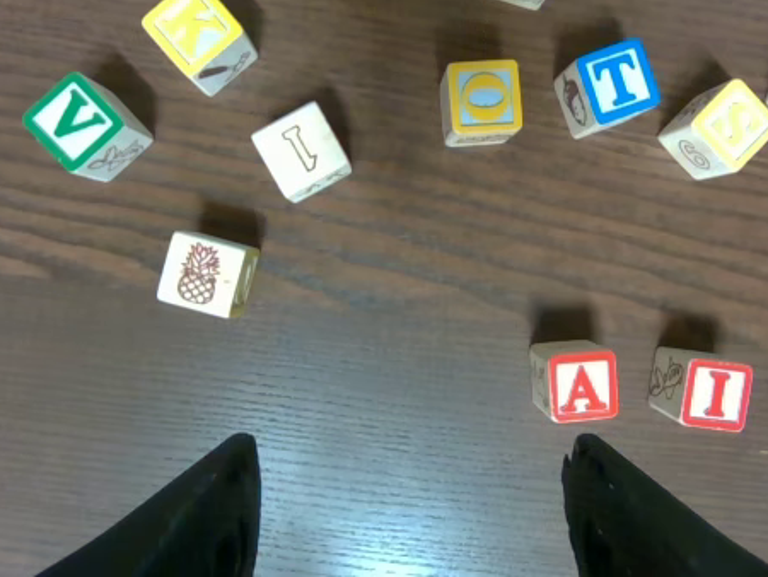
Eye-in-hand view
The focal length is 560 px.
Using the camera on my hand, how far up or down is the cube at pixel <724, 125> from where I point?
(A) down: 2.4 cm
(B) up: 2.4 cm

B

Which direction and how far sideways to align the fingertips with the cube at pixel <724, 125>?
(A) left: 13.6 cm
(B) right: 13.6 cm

B

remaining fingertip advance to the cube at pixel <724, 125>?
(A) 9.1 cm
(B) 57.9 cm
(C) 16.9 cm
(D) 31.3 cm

C

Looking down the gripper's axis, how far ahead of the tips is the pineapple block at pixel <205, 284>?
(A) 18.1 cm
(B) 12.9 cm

B

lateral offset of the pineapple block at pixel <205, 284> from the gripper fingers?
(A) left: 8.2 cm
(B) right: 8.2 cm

A

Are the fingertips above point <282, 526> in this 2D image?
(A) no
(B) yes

B

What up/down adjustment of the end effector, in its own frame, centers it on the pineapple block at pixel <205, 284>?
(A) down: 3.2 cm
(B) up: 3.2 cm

A

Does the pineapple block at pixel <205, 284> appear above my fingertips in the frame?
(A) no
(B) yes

B

